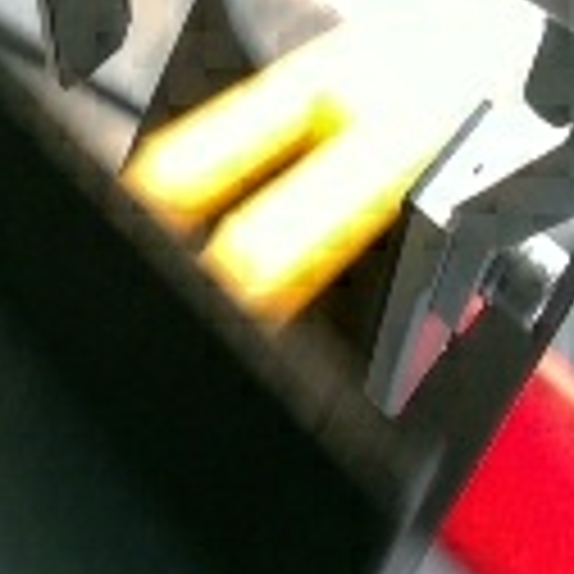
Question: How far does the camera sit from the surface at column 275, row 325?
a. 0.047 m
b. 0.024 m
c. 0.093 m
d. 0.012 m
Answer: c

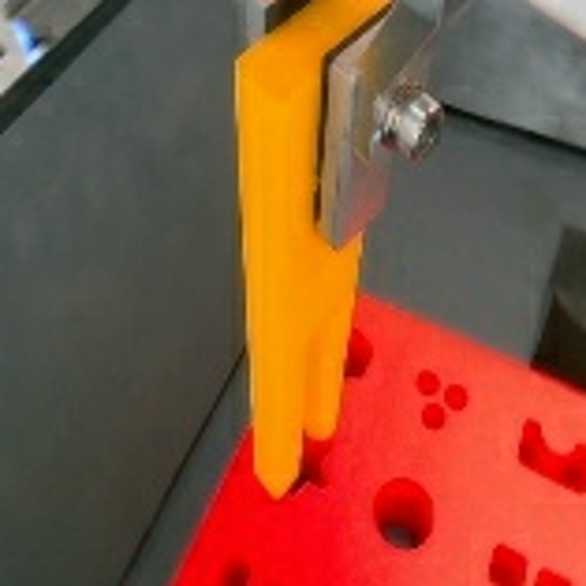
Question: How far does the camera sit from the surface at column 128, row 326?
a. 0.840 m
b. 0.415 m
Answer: b

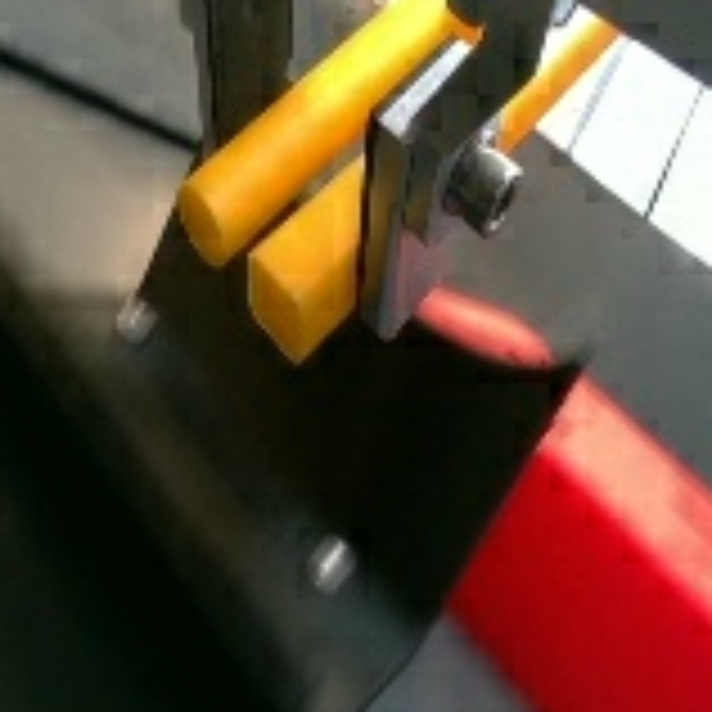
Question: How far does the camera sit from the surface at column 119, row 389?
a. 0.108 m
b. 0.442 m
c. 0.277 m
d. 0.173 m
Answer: d

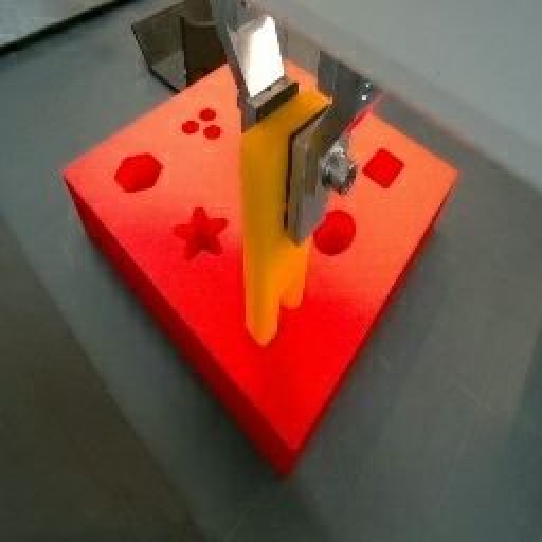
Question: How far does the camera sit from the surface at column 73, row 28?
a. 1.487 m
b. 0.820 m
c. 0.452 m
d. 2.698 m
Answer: c

